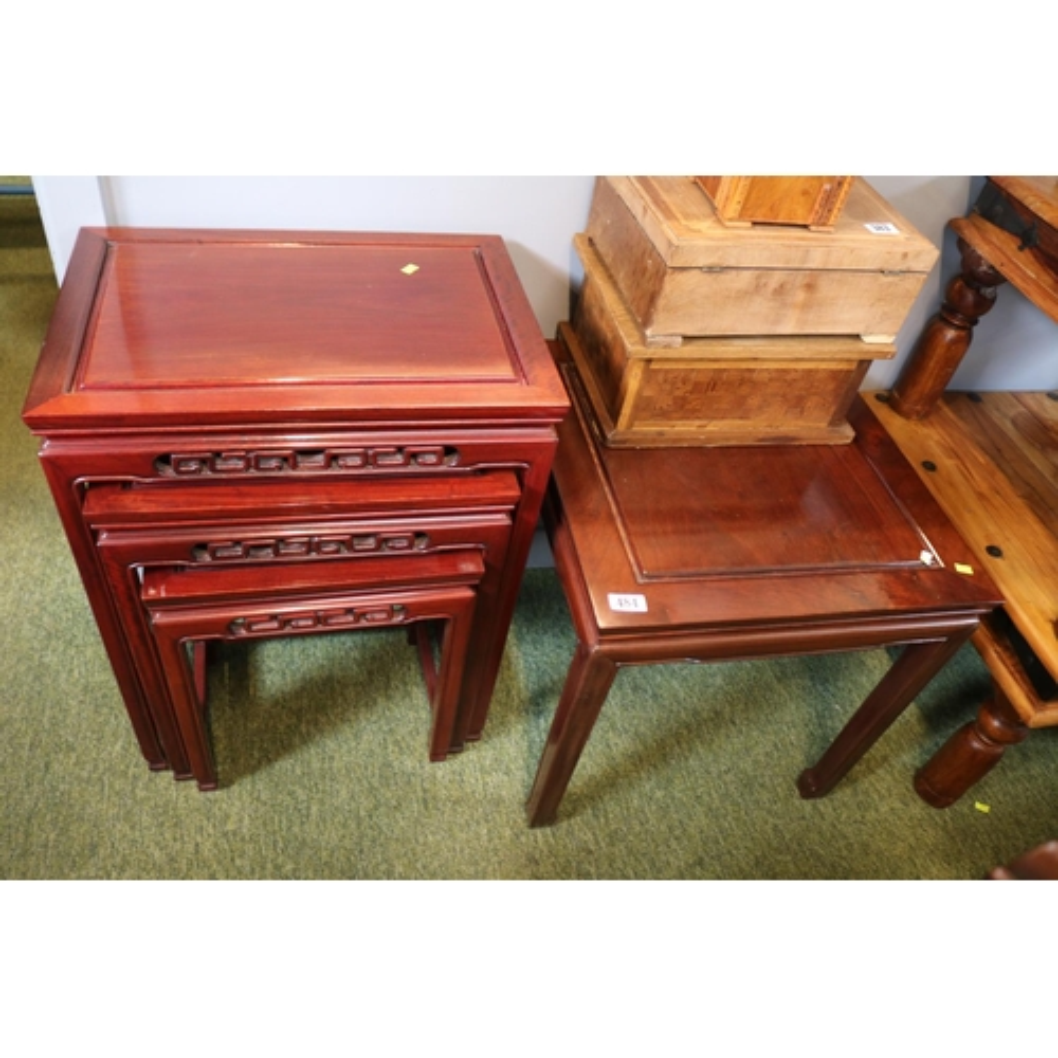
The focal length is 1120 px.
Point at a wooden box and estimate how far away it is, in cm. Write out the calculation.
Position in the image: (756, 265)
Edge pixels: (595, 244), (921, 286)
Size in the image = sqrt((921 - 595)^2 + (286 - 244)^2) = 329 px
True size ≈ 36.0 cm
Depth = focal length * true size / size in the image = 1120 * 36.0 / 329 = 122.6 cm
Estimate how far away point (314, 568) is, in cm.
116.7
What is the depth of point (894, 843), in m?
1.517
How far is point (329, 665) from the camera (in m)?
1.607
